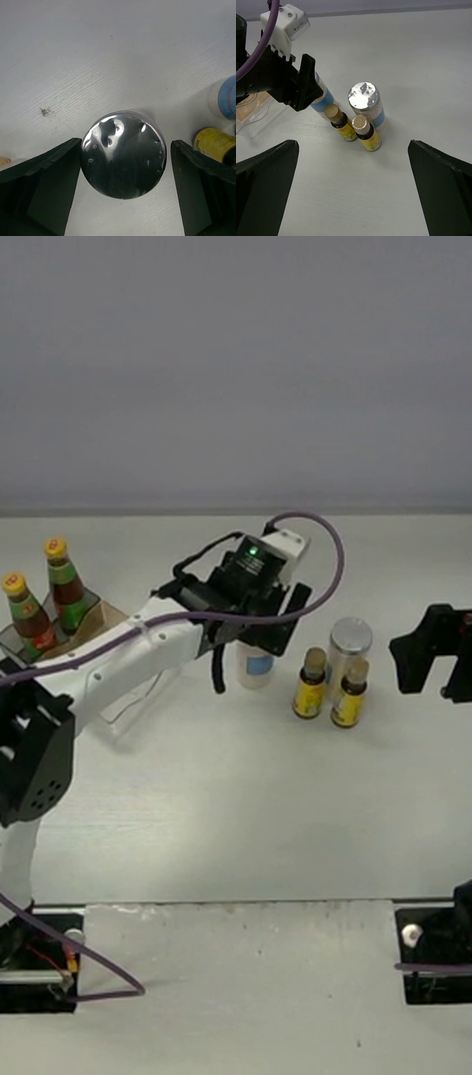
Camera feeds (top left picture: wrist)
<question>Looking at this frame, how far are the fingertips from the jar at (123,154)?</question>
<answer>approx. 0.031 m</answer>
